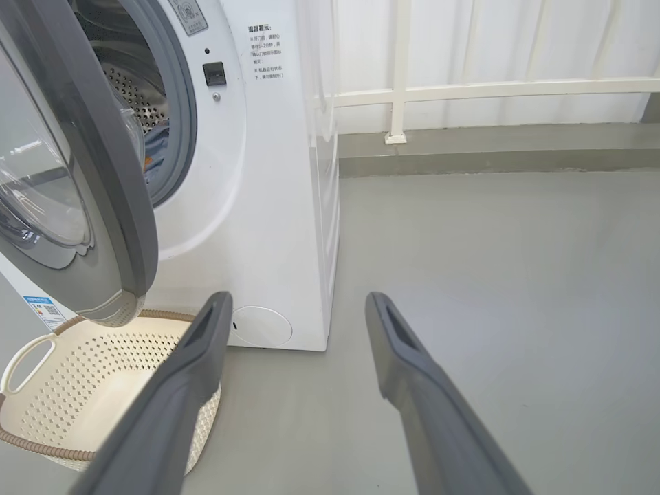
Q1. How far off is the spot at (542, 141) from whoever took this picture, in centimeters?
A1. That's 110.2 cm.

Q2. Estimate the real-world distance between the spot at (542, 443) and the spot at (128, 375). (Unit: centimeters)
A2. approx 63.7 cm

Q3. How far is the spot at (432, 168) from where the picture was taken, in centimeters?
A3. The spot at (432, 168) sits about 111.6 cm away.

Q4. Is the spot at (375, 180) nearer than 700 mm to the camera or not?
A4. Nope.

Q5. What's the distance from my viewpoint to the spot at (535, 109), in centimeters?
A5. Depth: 117.5 cm.

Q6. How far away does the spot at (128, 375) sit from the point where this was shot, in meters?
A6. That's 0.554 m.

